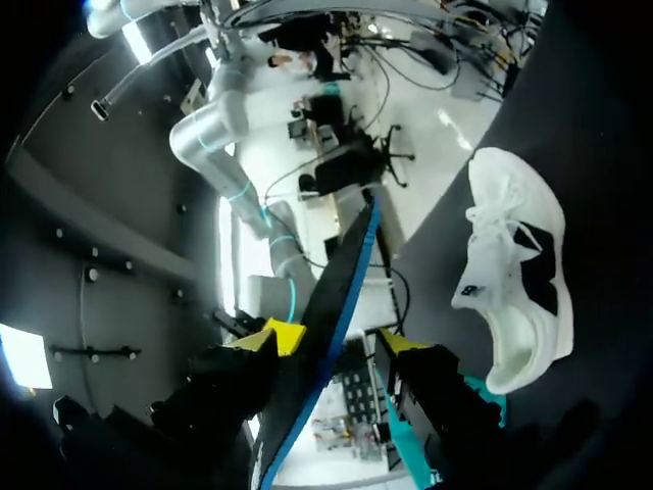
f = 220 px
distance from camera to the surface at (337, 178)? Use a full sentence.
The surface at (337, 178) lies at roughly 1.88 metres from the camera.
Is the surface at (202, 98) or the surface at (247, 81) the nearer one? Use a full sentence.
From the camera's viewpoint, the closer of the surface at (202, 98) and the surface at (247, 81) is the surface at (247, 81).
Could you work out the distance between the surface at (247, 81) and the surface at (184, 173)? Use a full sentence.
distance from the surface at (247, 81) to the surface at (184, 173) is roughly 3.88 metres
